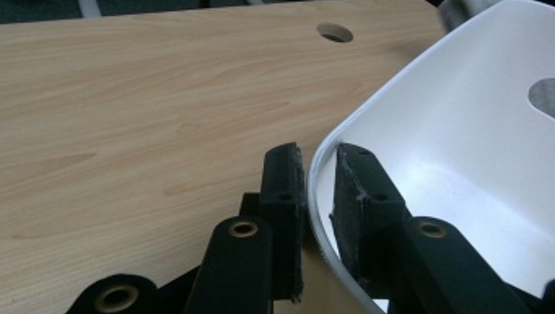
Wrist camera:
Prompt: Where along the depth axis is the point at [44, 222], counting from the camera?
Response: 0.222 meters

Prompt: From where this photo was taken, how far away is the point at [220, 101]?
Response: 0.329 meters

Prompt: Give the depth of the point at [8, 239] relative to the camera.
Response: 0.210 meters

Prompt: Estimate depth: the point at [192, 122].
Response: 0.304 meters

